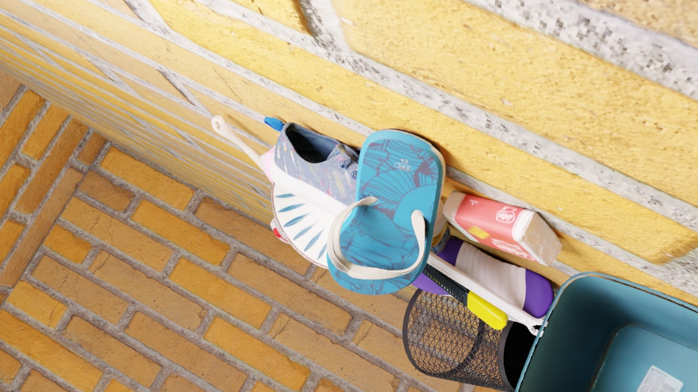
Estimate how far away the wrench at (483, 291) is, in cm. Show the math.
Edge pixels: (426, 260), (537, 326)
Actual size parallel to the image plane: about 17.6 cm
Apparent size = sqrt((537 - 426)^2 + (326 - 260)^2) = 129 px
Focal length: about 610 px
Depth = focal length * actual size / apparent size = 610 * 17.6 / 129 = 83.2 cm
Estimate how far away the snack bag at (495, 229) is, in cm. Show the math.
Edge pixels: (444, 206), (561, 245)
Actual size parallel to the image plane: about 13.4 cm
Apparent size = sqrt((561 - 444)^2 + (245 - 206)^2) = 123 px
Depth = focal length * actual size / apparent size = 610 * 13.4 / 123 = 66.5 cm
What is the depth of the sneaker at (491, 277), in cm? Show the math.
Edge pixels: (436, 254), (550, 305)
Actual size parallel to the image plane: about 19.4 cm
Apparent size = sqrt((550 - 436)^2 + (305 - 254)^2) = 125 px
Depth = focal length * actual size / apparent size = 610 * 19.4 / 125 = 94.7 cm
